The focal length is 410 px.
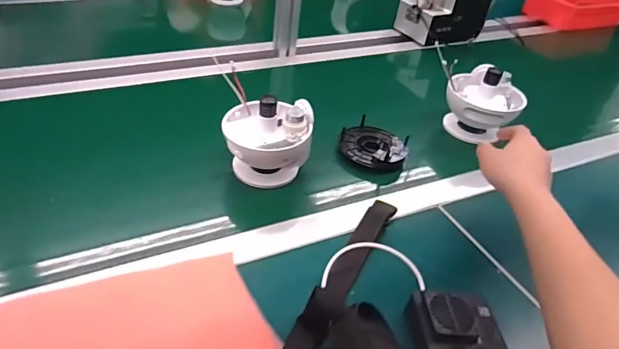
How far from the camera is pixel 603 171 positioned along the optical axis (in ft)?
3.51

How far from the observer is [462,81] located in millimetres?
724

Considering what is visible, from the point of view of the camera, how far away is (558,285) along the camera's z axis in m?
0.34

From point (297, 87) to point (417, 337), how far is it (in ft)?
2.40

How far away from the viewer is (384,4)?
4.452 feet

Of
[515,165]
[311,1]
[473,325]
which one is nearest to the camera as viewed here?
[473,325]

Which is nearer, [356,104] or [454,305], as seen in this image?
[454,305]

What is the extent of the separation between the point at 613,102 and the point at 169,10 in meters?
1.80

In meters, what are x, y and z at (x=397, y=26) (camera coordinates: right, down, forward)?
(0.223, -0.383, 1.053)

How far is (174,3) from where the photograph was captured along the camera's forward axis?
4.941 ft

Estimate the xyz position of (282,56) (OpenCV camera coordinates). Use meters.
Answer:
(-0.061, -0.260, 0.874)

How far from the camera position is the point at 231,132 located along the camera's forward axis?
0.53 meters

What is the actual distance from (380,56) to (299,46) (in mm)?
243

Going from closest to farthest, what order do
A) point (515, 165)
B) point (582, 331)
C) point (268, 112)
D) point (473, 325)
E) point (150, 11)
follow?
point (582, 331), point (473, 325), point (515, 165), point (268, 112), point (150, 11)

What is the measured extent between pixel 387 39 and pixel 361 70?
3.93 inches

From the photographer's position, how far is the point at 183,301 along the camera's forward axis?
1.330 ft

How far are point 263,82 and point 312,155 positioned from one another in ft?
0.79

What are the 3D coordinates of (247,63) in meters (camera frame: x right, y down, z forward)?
(-0.135, -0.240, 0.859)

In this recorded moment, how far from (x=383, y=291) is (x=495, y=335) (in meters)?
0.11

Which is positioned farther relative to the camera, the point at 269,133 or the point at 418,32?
the point at 418,32

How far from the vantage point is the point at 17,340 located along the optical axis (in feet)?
1.13

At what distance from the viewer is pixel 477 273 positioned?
1.652 ft

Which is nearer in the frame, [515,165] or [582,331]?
[582,331]
